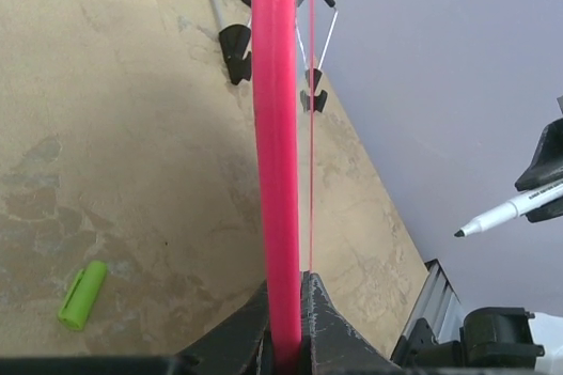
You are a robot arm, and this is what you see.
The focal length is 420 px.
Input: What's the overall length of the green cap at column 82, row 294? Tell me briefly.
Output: It's 0.041 m long.
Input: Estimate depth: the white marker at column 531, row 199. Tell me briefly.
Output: I'd estimate 0.198 m.
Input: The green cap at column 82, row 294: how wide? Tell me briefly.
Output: 0.015 m
